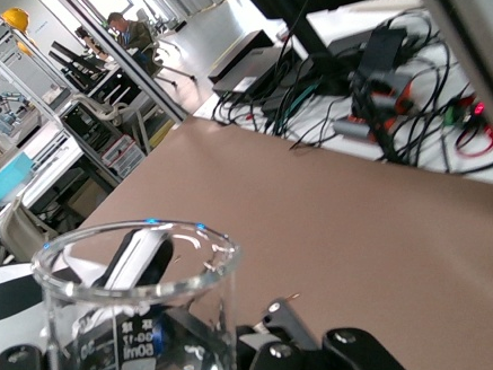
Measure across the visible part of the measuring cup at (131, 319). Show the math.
Real span ≈ 4.7 cm
Edge pixels: (47, 319), (232, 319)
Span in the image = 232 - 47 = 185 px
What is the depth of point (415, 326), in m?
0.440
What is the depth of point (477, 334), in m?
0.396
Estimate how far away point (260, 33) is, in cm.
136.7
